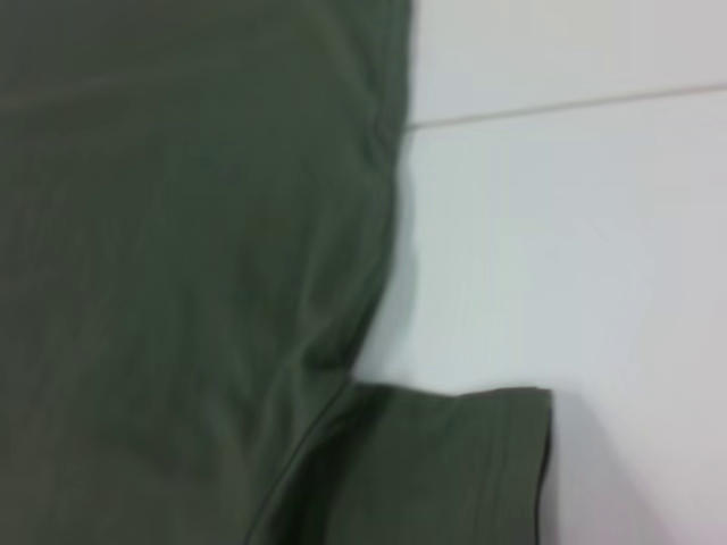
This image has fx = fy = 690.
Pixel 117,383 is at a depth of 29.9 centimeters.
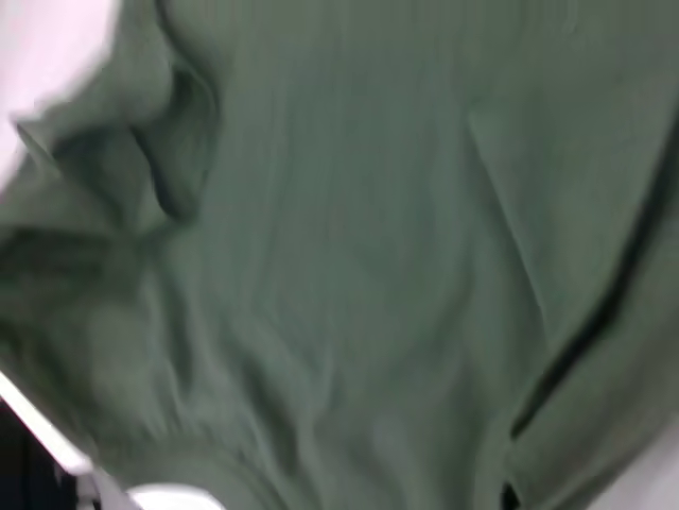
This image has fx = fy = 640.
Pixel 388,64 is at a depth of 31.9 centimeters.
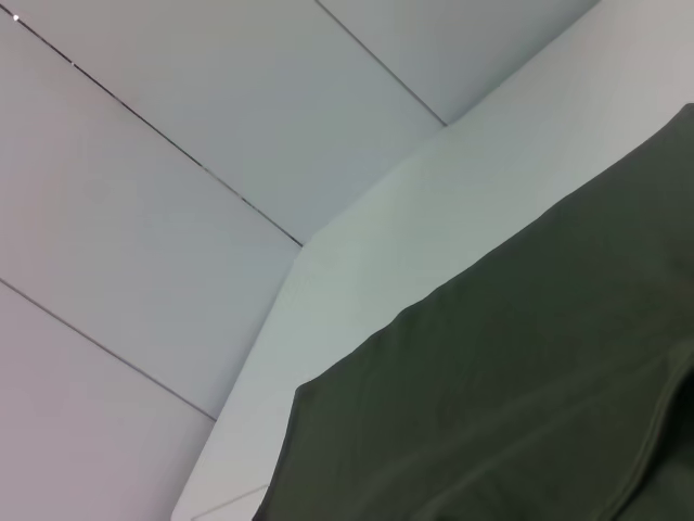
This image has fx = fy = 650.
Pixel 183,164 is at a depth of 108.4 centimeters.
